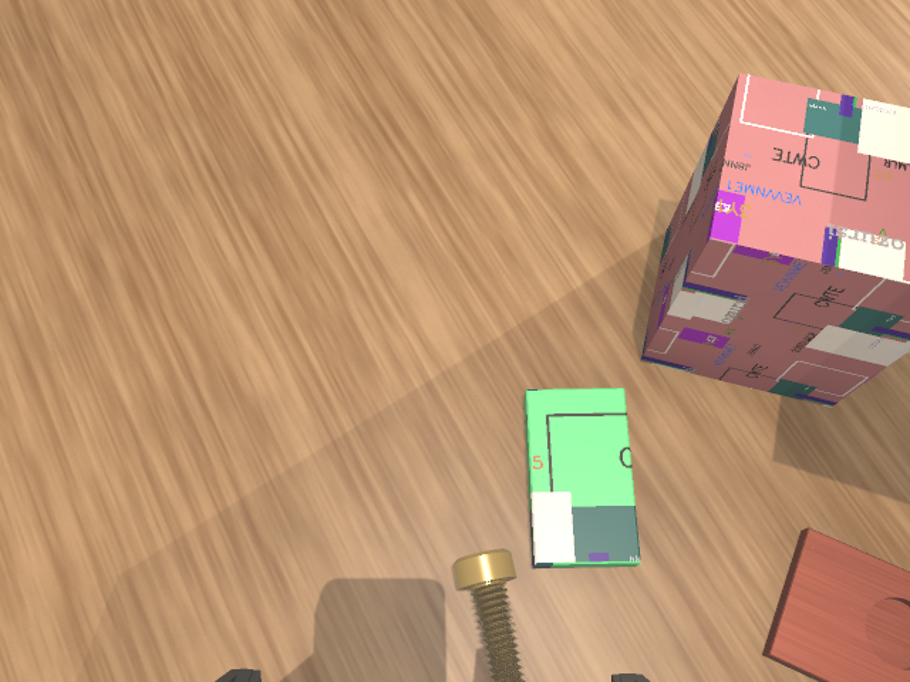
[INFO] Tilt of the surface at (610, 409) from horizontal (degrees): 0 degrees
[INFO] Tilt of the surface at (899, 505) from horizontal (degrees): 0 degrees
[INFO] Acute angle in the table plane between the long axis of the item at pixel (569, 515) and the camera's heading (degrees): 0 degrees
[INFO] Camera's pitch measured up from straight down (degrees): 22 degrees
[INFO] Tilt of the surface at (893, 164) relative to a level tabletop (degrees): 0 degrees
